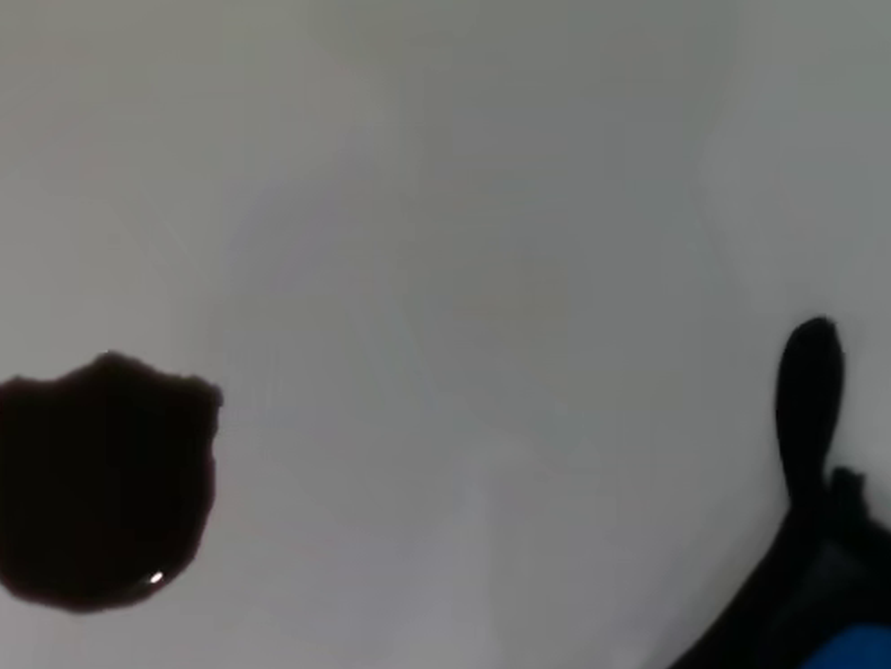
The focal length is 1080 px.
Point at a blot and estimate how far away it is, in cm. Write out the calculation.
Location: (101, 481)
Endpoints: (107, 353), (107, 608)
Apparent size = 608 - 353 = 255 px
Real size ~ 5.8 cm
Distance = focal length * real size / apparent size = 1080 * 5.8 / 255 = 24.6 cm
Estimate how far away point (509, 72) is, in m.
0.264
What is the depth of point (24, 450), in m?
0.249
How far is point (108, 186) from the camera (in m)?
0.261
